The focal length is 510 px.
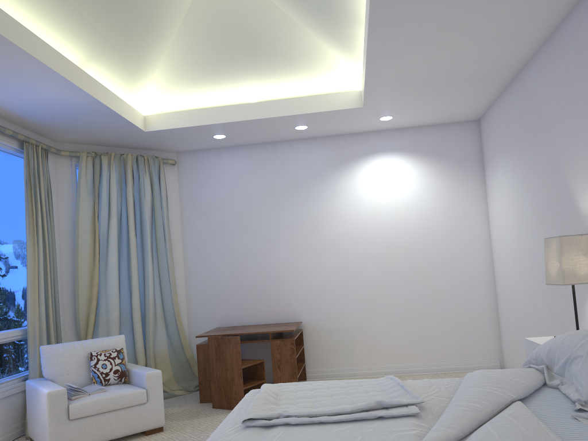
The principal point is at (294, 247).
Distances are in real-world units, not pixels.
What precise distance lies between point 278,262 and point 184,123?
5.51ft

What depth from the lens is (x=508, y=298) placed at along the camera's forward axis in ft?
15.3

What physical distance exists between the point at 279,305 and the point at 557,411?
11.8 feet

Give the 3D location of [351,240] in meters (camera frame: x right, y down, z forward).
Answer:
(0.59, -0.08, 5.24)

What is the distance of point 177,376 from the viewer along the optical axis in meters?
5.14

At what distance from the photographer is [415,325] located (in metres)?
5.13

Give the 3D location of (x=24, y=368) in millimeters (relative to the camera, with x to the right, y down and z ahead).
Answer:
(-2170, 973, 4102)

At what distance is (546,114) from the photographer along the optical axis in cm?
347

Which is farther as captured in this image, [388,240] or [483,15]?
[388,240]

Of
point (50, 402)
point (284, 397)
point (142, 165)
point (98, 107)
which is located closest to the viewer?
point (284, 397)

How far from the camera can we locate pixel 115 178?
4.97 m

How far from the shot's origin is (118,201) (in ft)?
16.3

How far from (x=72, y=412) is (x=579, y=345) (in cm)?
302

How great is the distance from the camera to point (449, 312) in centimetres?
510

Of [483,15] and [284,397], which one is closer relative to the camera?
[284,397]

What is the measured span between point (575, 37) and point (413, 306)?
2867 millimetres

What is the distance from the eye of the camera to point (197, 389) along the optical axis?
5.13 meters

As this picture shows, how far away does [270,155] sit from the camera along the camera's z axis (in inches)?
212

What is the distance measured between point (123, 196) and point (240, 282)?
4.78 ft

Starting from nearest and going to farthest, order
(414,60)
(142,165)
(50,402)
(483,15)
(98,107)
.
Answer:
(483,15) < (50,402) < (414,60) < (98,107) < (142,165)

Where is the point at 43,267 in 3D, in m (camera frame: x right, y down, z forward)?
(-2.13, 0.17, 4.32)

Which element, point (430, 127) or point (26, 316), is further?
point (430, 127)

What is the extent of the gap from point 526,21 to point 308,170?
8.64 ft
